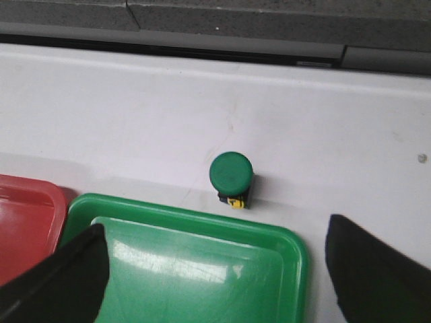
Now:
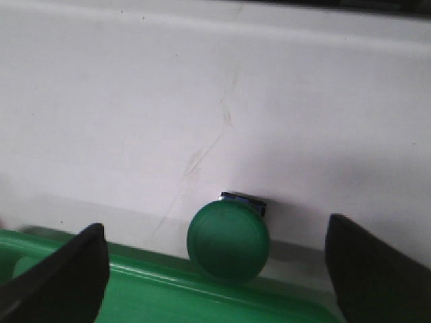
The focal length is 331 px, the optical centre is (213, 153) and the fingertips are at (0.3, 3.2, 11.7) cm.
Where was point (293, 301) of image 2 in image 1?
[270, 224]
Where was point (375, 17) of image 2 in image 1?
[316, 71]
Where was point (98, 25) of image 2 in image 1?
[152, 76]
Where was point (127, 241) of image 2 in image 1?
[166, 204]
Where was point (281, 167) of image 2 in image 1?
[265, 155]
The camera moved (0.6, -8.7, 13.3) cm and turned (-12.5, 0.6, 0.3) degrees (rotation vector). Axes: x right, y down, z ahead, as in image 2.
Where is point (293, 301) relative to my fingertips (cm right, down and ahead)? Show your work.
Match in image 1: (270, 224)
Lens distortion: small
With the camera's turn undone = (270, 224) rotated by (12.5, -0.6, -0.3) degrees = (265, 150)
Parallax in y = 150 − 301 = -151 px
Pixels from centre = 150 − 153 = -3 px
Depth = (focal length × move down − pixels from centre × move ahead) / parallax = (331 × (-8.7) − (-3) × 13.3) / (-151) = (-2879.7 − (-39.9)) / (-151) = -2839.8 / (-151) = 18.8 cm
Right of the camera = (x − centre x) × depth / focal length = (293 − 213) × 18.8 / 331 = 4.5 cm
Down from the camera = (y − centre y) × depth / focal length = (301 − 153) × 18.8 / 331 = 8.4 cm
Offset = (right, down, depth) − fingertips = (4.5, 8.4, 18.8) − (0.3, 3.2, 11.7) = (4.2, 5.2, 7.1) cm
Would the fingertips close on that exact spot? no
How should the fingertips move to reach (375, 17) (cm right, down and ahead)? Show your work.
Match in image 1: (316, 71)
Lens distortion: small
With the camera's turn undone = (316, 71) rotated by (12.5, -0.6, -0.3) degrees = (320, -12)
Parallax in x = 320 − 375 = -55 px
Pixels from centre = 320 − 213 = 107 px
Depth = (focal length × move right − pixels from centre × move ahead) / parallax = (331 × 0.6 − 107 × 13.3) / (-55) = (198.6 − 1423.1) / (-55) = -1224.5 / (-55) = 22.3 cm
Right of the camera ≈ 10.7 cm
Down from the camera ≈ -9.0 cm
Offset = (right, down, depth) − fingertips = (10.7, -9.0, 22.3) − (0.3, 3.2, 11.7) = (10.4, -12.2, 10.6) cm
Would the fingertips close on that exact spot? no
